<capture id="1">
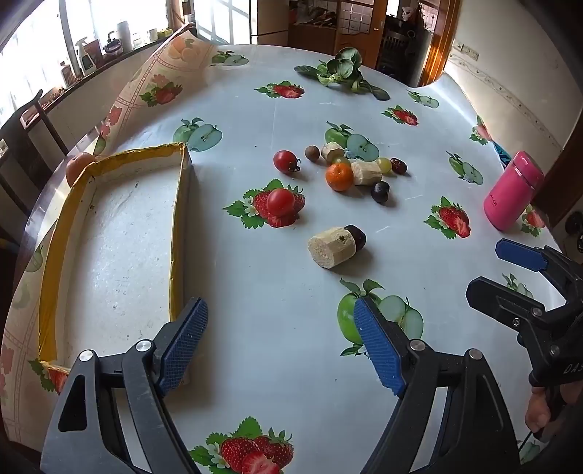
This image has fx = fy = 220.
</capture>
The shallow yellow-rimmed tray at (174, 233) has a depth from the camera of two hundred millimetres.
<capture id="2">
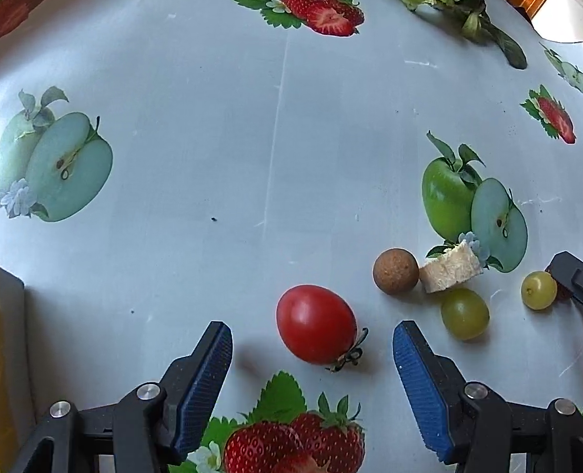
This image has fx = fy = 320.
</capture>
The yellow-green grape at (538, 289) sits one hundred fifty millimetres from the camera.
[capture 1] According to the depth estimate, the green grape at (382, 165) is two hundred ninety millimetres from the camera.
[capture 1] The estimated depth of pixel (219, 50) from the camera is four hundred four millimetres.
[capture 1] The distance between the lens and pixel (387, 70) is two thousand fifty millimetres.
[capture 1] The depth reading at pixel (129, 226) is two hundred forty-three millimetres.
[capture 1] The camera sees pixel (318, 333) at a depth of one hundred eighty-five millimetres.
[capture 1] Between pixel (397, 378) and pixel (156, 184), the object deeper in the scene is pixel (156, 184).
